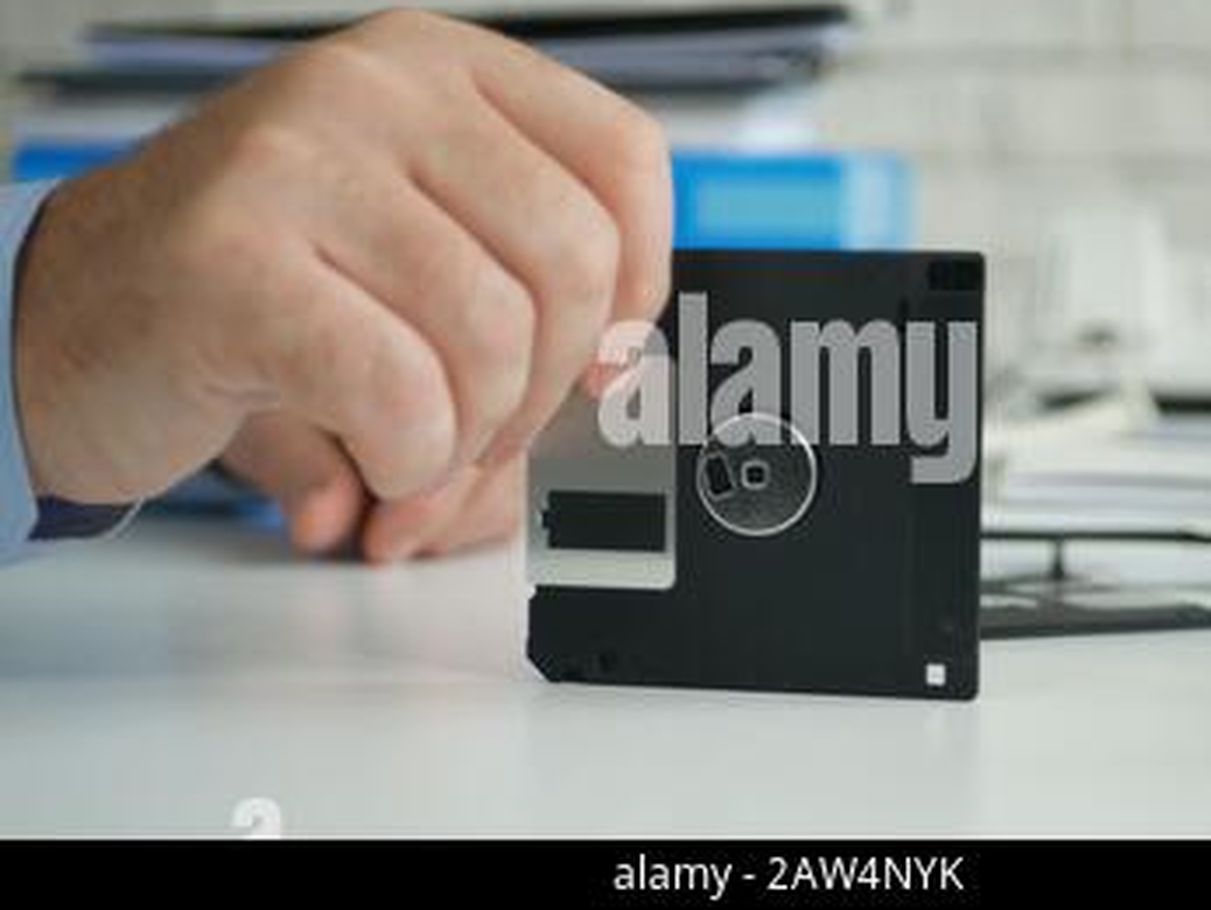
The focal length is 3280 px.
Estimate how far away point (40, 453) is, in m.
0.759
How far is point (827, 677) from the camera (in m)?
0.738
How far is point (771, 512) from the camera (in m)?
0.736
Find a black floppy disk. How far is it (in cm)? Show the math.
Pixel: (775, 484)
Endpoints: (554, 680), (981, 292)
Apparent size = √((981 − 554)² + (680 − 292)²) = 577 px
Actual size ≈ 12.9 cm
Depth = focal length × actual size / apparent size = 3280 × 12.9 / 577 = 73.3 cm
